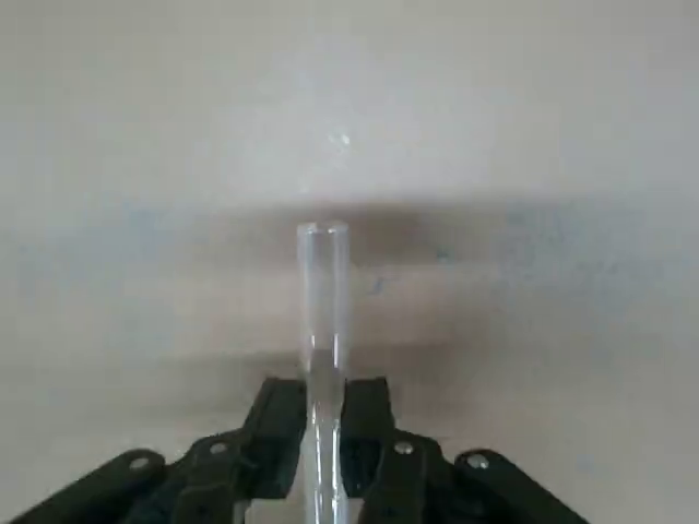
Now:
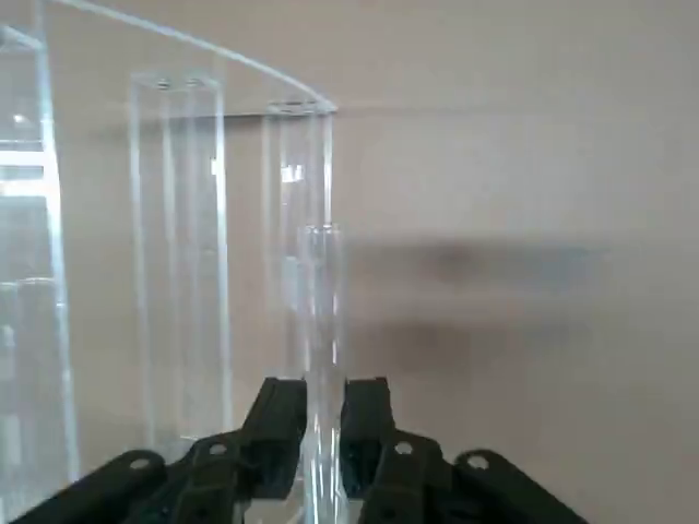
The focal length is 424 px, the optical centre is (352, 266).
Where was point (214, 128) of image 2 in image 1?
out of view
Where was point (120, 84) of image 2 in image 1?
out of view
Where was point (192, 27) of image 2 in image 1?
out of view
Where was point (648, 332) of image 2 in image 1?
[254, 326]
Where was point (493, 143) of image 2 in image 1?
out of view
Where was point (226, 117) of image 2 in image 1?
out of view
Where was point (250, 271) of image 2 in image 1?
out of view
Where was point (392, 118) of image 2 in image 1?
out of view
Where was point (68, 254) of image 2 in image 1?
out of view
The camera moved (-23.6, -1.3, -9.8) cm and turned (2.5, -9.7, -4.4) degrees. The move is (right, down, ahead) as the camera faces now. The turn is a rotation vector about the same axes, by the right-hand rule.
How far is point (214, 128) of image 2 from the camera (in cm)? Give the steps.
In image 1: out of view, so can't triangulate
Depth by eye ~ 36.9 cm
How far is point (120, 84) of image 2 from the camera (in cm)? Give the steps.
In image 1: out of view, so can't triangulate
Depth by eye ~ 38.5 cm
